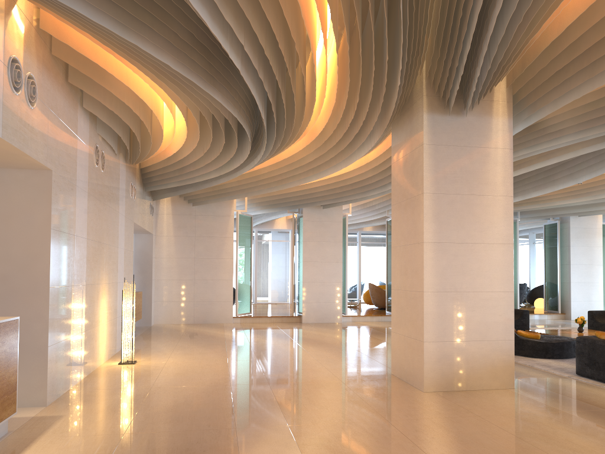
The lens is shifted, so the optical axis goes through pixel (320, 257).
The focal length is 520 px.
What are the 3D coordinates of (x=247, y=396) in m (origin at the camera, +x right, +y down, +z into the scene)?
(-0.88, 1.66, 6.27)

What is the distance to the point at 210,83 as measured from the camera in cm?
588

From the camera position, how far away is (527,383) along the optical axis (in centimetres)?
713

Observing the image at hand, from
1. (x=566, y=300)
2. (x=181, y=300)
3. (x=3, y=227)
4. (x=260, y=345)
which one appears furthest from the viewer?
(x=566, y=300)

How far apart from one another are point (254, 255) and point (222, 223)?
7360mm

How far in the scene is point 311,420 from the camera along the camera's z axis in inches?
207

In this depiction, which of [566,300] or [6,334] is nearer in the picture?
[6,334]

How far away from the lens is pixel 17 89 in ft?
15.9

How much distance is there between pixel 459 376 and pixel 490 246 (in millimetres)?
1712

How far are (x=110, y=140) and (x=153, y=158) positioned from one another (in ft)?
10.1

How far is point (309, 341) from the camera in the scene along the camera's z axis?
11569 mm

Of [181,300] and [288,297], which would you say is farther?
[288,297]

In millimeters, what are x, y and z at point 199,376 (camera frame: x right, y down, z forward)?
(-1737, 1704, 7506)

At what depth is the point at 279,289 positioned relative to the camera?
23556 mm

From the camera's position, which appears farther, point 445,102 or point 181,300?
point 181,300

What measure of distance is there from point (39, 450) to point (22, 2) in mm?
4020

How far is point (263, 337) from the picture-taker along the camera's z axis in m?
12.3

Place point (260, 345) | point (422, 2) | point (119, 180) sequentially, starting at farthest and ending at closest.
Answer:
1. point (260, 345)
2. point (119, 180)
3. point (422, 2)

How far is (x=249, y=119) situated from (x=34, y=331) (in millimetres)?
3970

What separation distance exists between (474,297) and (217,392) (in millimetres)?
3457

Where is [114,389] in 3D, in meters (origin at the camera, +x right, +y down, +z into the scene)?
(-2.59, 1.67, 6.59)

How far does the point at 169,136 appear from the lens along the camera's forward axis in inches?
402

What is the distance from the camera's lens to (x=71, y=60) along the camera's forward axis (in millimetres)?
6002
